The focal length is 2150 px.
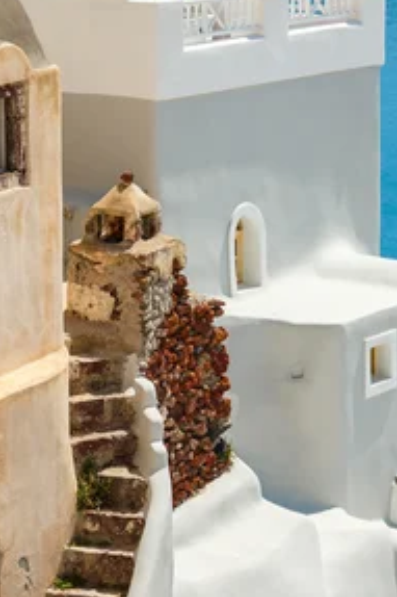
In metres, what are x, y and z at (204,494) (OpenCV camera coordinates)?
(0.06, 1.81, 20.01)

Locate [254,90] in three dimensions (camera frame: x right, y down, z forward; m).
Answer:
(0.57, -2.13, 21.93)

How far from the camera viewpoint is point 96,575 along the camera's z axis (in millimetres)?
16916

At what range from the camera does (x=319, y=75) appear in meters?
23.0

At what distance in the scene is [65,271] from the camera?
20.5 metres

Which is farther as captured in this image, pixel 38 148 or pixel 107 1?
pixel 107 1

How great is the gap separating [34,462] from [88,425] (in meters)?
1.67

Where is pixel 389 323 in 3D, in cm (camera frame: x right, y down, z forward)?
(197, 26, 2212)

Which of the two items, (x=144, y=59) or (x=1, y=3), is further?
(x=144, y=59)

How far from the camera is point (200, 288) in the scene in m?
21.3

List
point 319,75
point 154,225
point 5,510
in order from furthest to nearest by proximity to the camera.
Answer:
point 319,75, point 154,225, point 5,510

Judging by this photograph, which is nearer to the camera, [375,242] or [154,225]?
[154,225]

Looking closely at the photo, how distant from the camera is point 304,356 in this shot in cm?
2156

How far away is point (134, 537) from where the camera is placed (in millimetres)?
17151

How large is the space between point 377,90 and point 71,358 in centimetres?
710

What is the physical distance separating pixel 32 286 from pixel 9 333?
1.68 feet

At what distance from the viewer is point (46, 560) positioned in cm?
1664

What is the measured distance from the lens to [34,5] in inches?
839

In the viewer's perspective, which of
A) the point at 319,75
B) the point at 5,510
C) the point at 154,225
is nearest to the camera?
the point at 5,510

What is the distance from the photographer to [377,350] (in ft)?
72.9

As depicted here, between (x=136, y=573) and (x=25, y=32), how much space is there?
4.28 meters

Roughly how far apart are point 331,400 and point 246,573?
263 centimetres

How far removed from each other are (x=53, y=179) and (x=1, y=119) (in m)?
0.79
